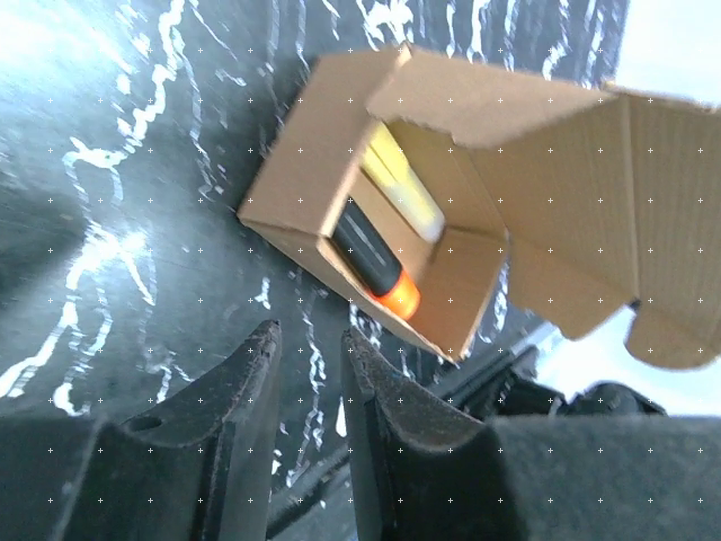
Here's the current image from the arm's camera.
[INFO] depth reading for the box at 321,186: 19.7 cm
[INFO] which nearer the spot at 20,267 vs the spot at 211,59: the spot at 20,267
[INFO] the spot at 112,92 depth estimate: 16.3 cm
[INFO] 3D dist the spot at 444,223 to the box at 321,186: 17.9 cm
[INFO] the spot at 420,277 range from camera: 35.8 cm
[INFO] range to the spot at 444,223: 35.9 cm
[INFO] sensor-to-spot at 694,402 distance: 72.0 cm
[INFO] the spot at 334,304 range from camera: 29.2 cm
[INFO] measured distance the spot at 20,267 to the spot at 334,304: 17.2 cm
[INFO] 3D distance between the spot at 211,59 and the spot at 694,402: 79.5 cm
